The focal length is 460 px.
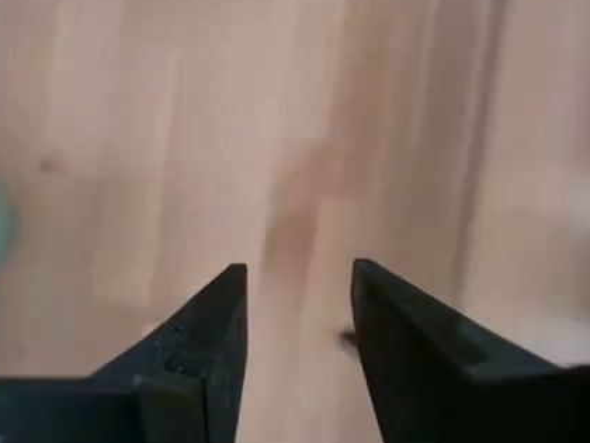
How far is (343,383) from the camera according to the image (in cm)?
45.2

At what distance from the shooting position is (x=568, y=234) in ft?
1.05

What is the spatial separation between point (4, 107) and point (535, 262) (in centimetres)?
39.8

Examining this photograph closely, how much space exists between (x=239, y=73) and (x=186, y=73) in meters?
0.04

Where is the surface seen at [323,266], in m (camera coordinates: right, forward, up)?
(0.026, 0.430, -0.042)

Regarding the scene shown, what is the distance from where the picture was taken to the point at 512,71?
0.29 m

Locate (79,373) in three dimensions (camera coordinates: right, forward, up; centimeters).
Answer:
(-18.1, 36.9, -12.8)

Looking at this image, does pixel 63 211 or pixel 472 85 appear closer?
pixel 63 211

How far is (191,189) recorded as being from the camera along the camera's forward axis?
382mm

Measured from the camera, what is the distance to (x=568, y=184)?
316 millimetres

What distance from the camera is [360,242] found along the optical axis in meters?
0.44

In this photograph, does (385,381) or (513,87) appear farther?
(513,87)

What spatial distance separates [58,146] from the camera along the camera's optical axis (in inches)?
13.53

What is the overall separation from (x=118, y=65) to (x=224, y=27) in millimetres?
93

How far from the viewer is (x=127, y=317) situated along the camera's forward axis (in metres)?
0.38

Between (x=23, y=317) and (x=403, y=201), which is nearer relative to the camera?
(x=23, y=317)

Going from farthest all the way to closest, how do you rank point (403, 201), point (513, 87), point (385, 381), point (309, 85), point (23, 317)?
point (403, 201)
point (309, 85)
point (23, 317)
point (513, 87)
point (385, 381)

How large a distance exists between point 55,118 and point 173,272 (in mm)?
156

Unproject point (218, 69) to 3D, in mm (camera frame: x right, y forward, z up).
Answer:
(-65, 377, 128)

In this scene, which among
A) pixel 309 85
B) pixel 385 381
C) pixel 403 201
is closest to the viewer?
pixel 385 381

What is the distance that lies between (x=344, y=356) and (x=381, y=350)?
14.68 inches

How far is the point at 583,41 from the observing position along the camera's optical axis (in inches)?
12.03

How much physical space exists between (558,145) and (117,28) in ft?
1.08
